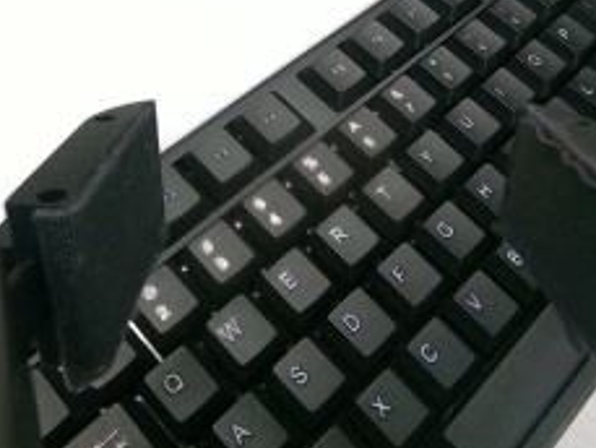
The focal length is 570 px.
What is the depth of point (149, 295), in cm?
14.0
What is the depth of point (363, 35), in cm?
18.5
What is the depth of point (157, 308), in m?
0.14
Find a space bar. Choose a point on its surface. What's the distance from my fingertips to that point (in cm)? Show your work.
Where the fingertips would meet: at (321, 170), depth ≈ 10.8 cm
Space bar: at (482, 436), depth ≈ 13.4 cm
Forward = object depth - fingertip depth = 13.4 - 10.8 = 2.6 cm
Right of the fingertips ≈ 4.0 cm
Down from the fingertips ≈ 6.2 cm
Distance = √(forward² + right² + down²) = √(2.6² + 4.0² + 6.2²) = 7.8 cm
